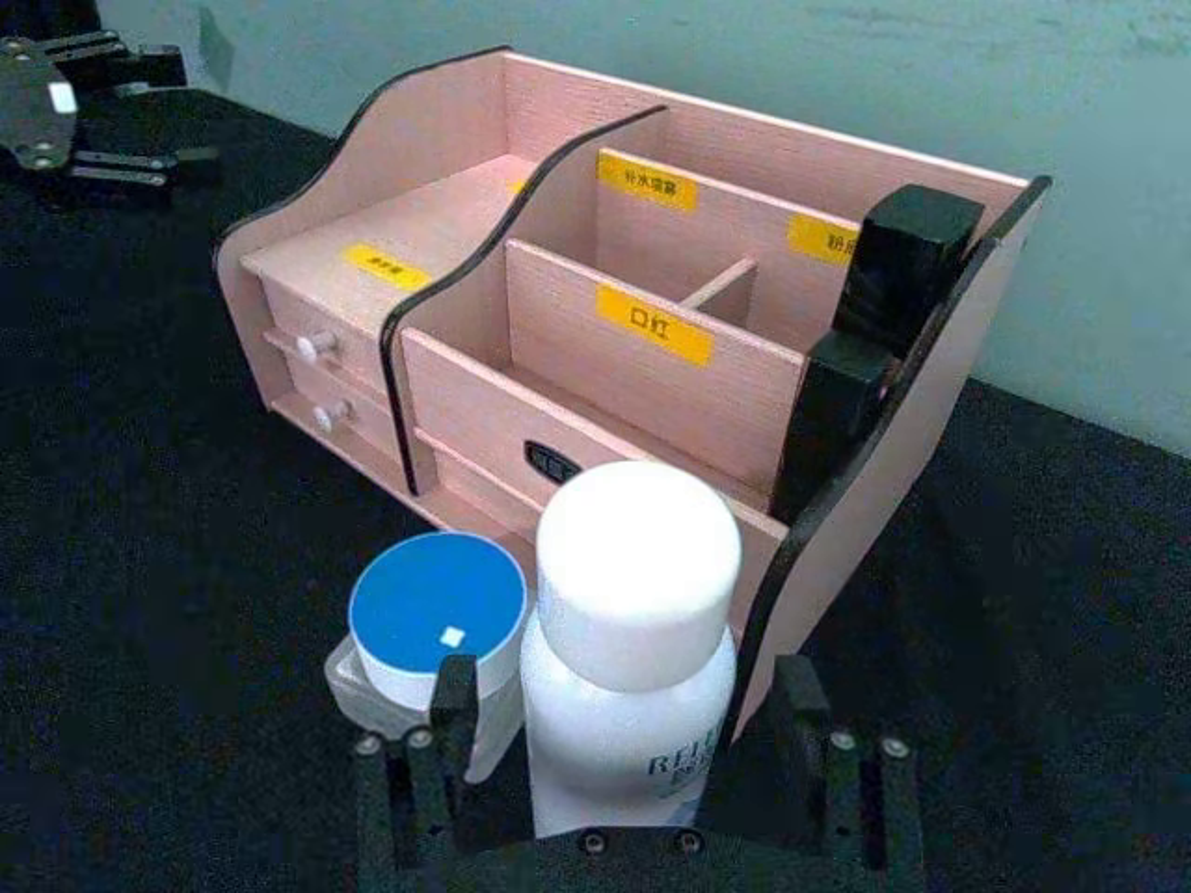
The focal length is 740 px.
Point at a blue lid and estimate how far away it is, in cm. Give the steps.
Pixel: (436, 596)
Endpoints: (350, 626), (521, 576)
Size in the image = √((521 - 350)² + (626 - 576)²) = 178 px
Physical size ≈ 5.3 cm
Distance from the camera = focal length × physical size / size in the image = 740 × 5.3 / 178 = 22.0 cm
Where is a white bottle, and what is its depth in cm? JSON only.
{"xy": [626, 646], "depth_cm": 12.0}
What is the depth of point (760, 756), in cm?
24.3
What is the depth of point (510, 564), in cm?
23.3
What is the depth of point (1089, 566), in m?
0.304
